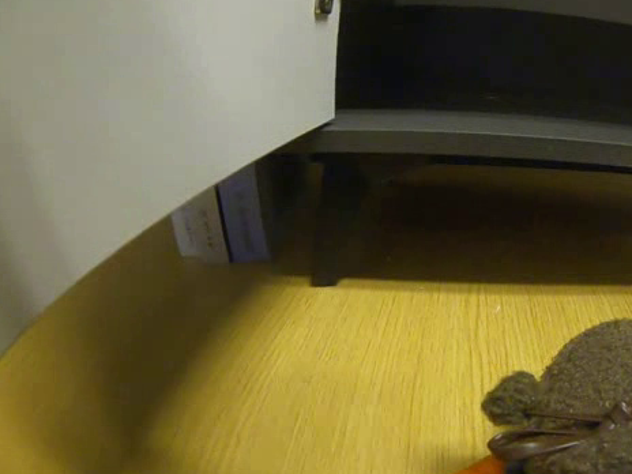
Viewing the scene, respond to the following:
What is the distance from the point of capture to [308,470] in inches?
7.03

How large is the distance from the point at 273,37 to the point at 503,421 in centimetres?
19.1

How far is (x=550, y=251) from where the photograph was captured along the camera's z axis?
318 millimetres

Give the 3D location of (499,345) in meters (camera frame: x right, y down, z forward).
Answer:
(0.103, 0.073, 0.231)

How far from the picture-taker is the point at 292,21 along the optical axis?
0.185 metres

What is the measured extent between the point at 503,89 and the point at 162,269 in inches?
16.38

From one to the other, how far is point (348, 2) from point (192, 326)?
0.895 feet

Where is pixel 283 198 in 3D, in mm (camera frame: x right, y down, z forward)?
(-32, -40, 412)

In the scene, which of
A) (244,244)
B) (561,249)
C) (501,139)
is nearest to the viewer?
(501,139)

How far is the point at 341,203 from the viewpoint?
316mm

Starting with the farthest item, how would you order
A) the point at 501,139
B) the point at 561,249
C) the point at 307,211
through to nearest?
the point at 307,211
the point at 561,249
the point at 501,139

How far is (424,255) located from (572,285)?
12.2 cm

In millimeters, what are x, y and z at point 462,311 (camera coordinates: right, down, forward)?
(94, 56, 269)

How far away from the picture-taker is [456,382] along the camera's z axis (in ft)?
0.696

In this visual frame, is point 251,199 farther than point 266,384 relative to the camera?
Yes

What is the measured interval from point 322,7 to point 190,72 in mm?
116

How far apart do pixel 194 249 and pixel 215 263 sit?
0.097 feet

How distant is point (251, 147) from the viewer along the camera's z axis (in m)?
0.175

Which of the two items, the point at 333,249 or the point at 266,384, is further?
the point at 333,249

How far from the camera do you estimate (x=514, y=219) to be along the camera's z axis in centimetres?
38.3

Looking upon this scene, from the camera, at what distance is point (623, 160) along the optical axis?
0.672ft

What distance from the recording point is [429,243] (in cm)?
36.0
